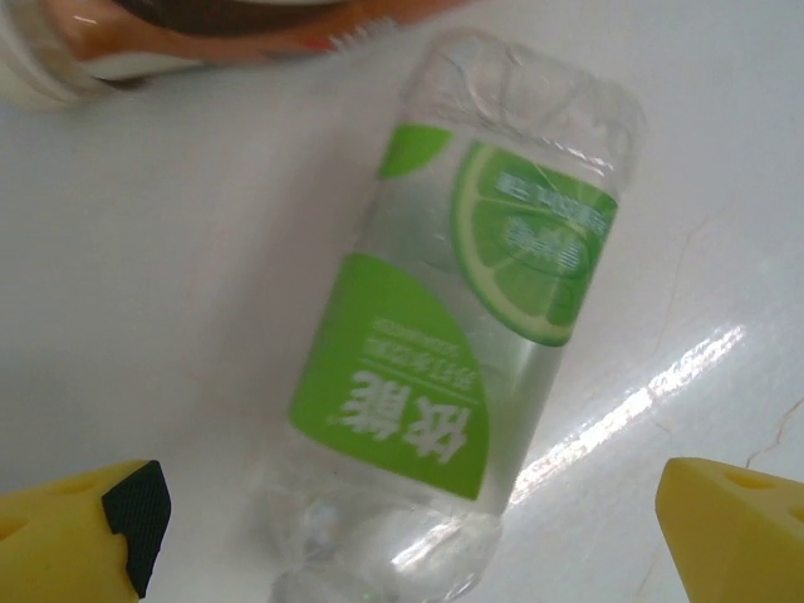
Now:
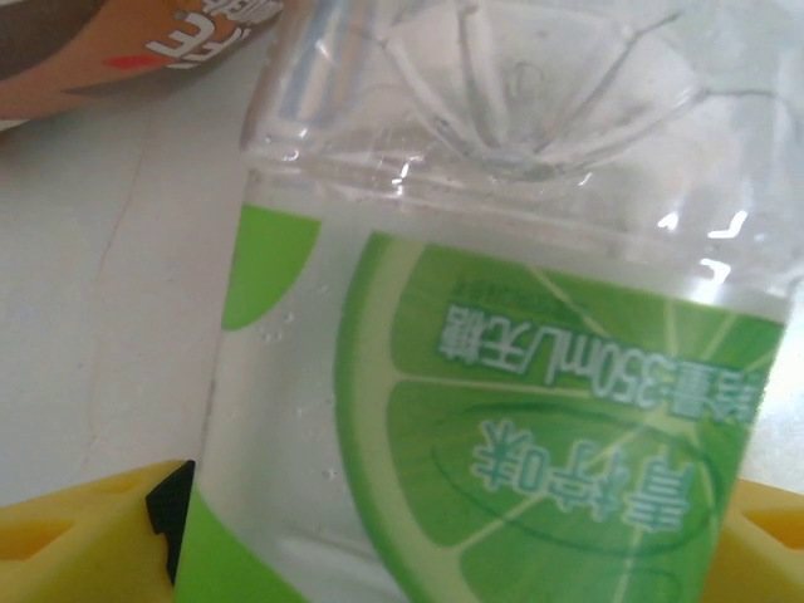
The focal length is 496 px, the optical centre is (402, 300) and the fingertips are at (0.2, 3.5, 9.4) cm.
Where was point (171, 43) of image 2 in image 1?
[339, 37]
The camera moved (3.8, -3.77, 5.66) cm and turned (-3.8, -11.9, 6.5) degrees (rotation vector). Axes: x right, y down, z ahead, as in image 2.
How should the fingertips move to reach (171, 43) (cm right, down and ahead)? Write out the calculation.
Same point in image 1: (339, 37)
Lens distortion: small
Corrected for the turn = (339, 37) rotated by (3.8, 11.9, -6.5) degrees = (410, 0)
Shift in x = 410 - 171 = 239 px
Pixels from centre = 410 - 402 = 8 px
Depth = (focal length × move right - pixels from centre × move ahead) / shift = (496 × 3.8 - 8 × 5.66) / 239 = (1884.8 - 45.28) / 239 = 1839.52 / 239 = 7.7 cm
Right of the camera = (x - centre x) × depth / focal length = (171 - 402) × 7.7 / 496 = -3.6 cm
Down from the camera = (y - centre y) × depth / focal length = (43 - 300) × 7.7 / 496 = -4.0 cm
Offset = (right, down, depth) - fingertips = (-3.6, -4.0, 7.7) - (0.2, 3.5, 9.4) = (-3.8, -7.5, -1.7) cm
Would the fingertips close on that exact spot? no
